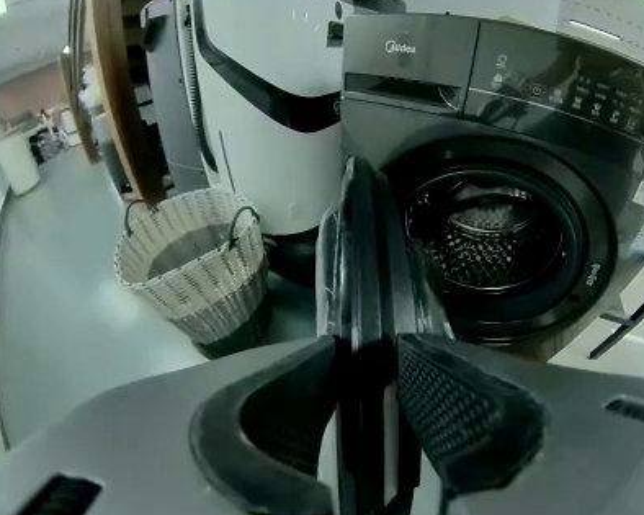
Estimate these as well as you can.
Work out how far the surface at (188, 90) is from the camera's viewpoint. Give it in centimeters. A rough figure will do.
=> I'd say 59 cm.
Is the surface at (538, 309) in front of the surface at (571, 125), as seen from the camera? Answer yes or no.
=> no
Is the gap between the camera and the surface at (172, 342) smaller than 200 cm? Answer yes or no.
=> yes
